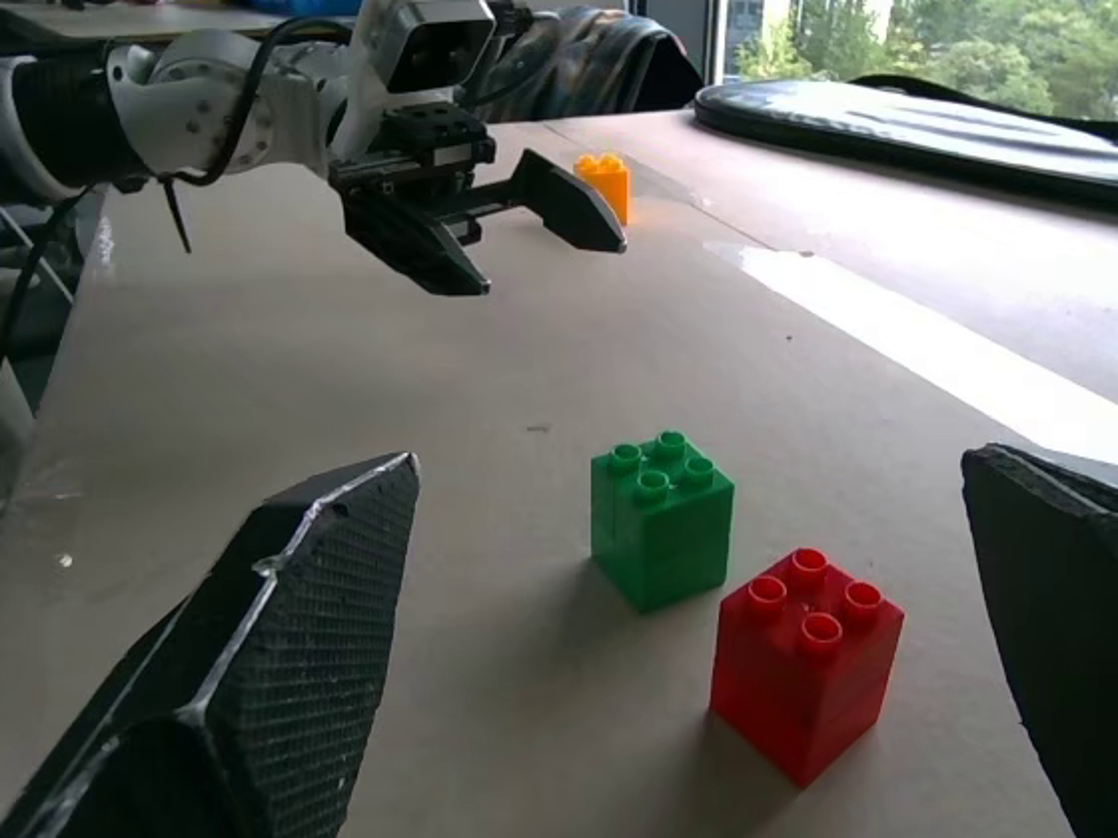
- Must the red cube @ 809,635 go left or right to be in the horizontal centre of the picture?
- Left.
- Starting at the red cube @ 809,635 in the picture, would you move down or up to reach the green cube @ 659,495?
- Up.
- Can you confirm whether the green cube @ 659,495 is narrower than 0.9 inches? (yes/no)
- No.
